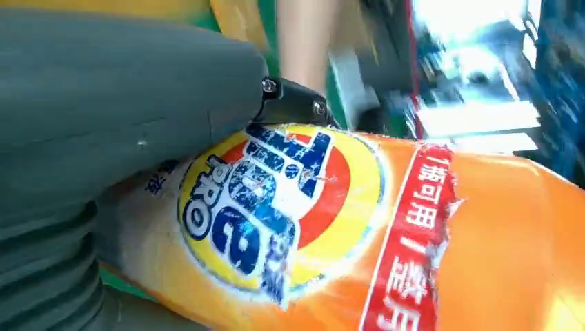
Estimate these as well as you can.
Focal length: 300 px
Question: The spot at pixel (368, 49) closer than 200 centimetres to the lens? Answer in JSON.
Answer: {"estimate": true}

